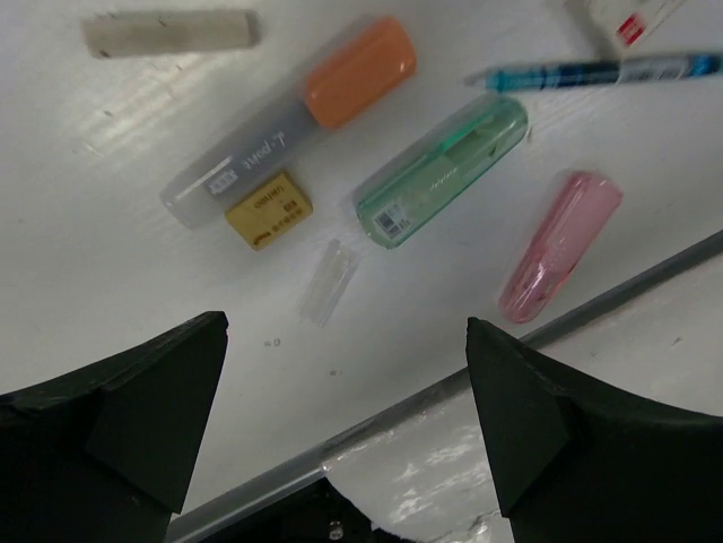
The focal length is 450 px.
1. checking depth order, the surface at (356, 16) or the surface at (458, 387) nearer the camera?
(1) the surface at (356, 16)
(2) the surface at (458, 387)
(1)
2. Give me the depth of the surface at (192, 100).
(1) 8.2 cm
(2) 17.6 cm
(2)
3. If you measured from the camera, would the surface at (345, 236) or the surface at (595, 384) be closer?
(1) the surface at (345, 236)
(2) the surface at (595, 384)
(2)
